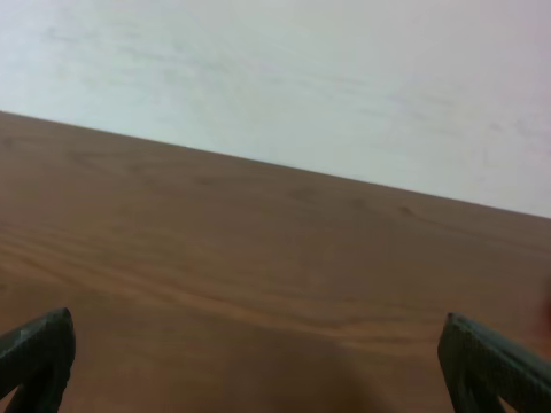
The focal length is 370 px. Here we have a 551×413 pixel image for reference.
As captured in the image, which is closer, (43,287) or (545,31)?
(43,287)

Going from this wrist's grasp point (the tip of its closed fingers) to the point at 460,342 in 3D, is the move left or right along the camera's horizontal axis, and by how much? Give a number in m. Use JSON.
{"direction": "right", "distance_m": 0.048}

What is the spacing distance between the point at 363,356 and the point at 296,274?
108 millimetres

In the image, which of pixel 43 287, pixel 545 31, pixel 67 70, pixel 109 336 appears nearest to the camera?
pixel 109 336

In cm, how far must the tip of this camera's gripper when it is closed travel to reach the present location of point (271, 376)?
22.0

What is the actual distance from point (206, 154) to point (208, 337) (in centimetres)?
36.8

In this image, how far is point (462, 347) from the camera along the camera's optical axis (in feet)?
0.29

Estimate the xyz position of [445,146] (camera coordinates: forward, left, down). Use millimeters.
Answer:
(593, -265, -94)

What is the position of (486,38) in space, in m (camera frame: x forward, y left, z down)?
(0.516, -0.286, -0.229)

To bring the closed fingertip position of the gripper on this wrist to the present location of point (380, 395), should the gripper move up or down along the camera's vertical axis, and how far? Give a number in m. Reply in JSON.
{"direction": "down", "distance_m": 0.114}

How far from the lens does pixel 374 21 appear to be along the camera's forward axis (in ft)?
1.70

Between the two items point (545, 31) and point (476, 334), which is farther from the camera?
point (545, 31)

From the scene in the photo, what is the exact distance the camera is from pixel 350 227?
1.638ft

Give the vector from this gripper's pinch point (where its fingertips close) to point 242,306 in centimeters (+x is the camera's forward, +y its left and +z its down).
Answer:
(25.2, 2.6, 5.9)

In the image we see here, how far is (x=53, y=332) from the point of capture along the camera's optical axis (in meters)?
0.08

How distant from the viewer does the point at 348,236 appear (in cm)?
48.0

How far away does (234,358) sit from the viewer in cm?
29.9

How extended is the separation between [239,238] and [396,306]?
0.18 meters

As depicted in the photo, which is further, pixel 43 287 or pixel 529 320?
pixel 529 320

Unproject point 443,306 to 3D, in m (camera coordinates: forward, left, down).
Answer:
(0.399, -0.176, 0.105)

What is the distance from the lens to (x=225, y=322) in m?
0.33

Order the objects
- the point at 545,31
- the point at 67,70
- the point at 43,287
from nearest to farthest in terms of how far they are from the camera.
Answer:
1. the point at 43,287
2. the point at 545,31
3. the point at 67,70

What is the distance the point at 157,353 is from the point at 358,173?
0.45 meters

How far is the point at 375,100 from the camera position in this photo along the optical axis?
22.37 inches

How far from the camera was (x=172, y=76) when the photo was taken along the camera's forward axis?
0.57m

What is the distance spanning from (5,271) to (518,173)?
70.0 centimetres

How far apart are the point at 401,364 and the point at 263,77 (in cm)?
42.8
